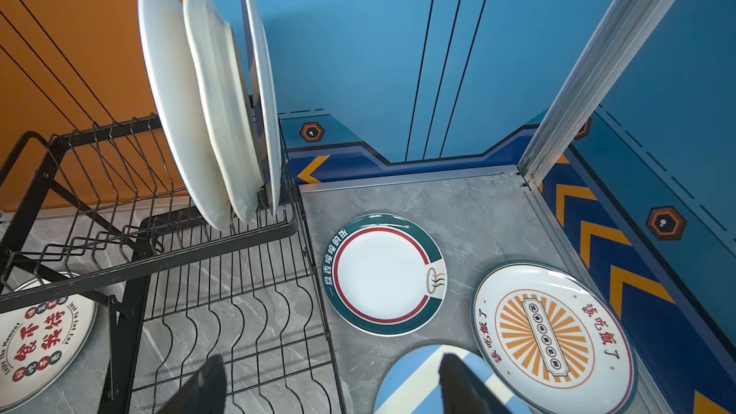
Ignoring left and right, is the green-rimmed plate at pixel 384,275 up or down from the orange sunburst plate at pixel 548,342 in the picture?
Up.

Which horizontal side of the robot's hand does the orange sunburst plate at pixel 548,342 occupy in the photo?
Right.

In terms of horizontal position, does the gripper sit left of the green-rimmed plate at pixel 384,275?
Yes.

